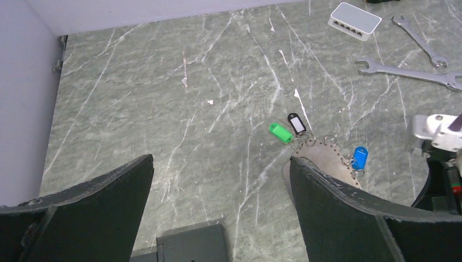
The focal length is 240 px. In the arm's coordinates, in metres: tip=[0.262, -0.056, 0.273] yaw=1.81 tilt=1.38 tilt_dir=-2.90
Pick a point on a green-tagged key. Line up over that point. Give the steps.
Green-tagged key: at (283, 134)
Going straight down, the gripper lands at: (228, 220)
Offset right in the picture: about 0.102 m
Offset up in the picture: about 0.151 m
Picture right, in the arm's axes = (cos(yaw), sin(yaw)) = (cos(1.81), sin(1.81)) = (-0.237, 0.972)
Picture up, in the arm's axes = (-sin(yaw), cos(yaw)) = (-0.972, -0.237)
Move = offset right * picture right + offset up * picture up = 0.102 * (-0.237, 0.972) + 0.151 * (-0.972, -0.237) = (-0.171, 0.063) m
New position = tip + move = (0.262, -0.056) + (-0.171, 0.063) = (0.091, 0.007) m
Length of the move = sqrt((-0.171)^2 + 0.063^2) = 0.182 m
Lined up before the move (within 0.02 m)? 0.182 >= 0.02, so no
